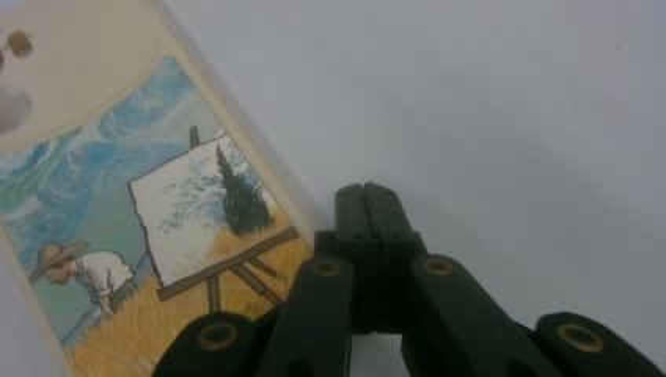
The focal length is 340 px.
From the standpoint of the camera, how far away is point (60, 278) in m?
0.09

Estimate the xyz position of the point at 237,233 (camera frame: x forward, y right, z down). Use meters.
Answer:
(0.098, -0.027, 0.013)

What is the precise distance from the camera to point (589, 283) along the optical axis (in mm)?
115

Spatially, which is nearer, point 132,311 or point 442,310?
point 442,310

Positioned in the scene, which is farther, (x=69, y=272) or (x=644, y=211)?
(x=644, y=211)

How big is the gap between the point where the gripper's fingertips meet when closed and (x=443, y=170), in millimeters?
39

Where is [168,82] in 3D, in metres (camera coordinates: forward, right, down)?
(0.131, -0.063, -0.041)

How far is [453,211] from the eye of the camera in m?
0.12

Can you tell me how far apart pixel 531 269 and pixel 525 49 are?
0.299 ft

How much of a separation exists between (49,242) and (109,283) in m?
0.02

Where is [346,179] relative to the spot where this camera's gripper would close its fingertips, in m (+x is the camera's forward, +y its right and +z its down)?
(0.014, -0.004, -0.012)

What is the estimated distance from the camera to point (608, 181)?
0.413 ft

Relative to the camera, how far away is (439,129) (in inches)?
5.20

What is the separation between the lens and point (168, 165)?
0.11 metres

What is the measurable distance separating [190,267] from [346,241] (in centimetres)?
4.6

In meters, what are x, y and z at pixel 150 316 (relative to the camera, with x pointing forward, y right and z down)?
(0.090, -0.048, 0.034)

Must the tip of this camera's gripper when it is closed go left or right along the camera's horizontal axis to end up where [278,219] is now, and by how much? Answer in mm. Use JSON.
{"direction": "left", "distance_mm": 27}

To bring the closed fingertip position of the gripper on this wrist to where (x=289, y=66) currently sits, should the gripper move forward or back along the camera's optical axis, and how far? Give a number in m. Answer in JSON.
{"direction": "forward", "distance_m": 0.028}

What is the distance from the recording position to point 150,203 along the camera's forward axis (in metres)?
0.10

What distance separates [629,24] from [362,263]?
0.16 m

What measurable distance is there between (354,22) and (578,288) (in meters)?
0.13

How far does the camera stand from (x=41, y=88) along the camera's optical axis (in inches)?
4.79

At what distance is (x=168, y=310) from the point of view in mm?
91

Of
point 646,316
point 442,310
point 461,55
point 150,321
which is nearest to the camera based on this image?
point 442,310

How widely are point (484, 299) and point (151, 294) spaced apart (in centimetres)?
8.3

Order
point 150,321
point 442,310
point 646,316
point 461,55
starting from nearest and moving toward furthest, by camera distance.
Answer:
1. point 442,310
2. point 150,321
3. point 646,316
4. point 461,55

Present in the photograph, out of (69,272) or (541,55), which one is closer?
(69,272)
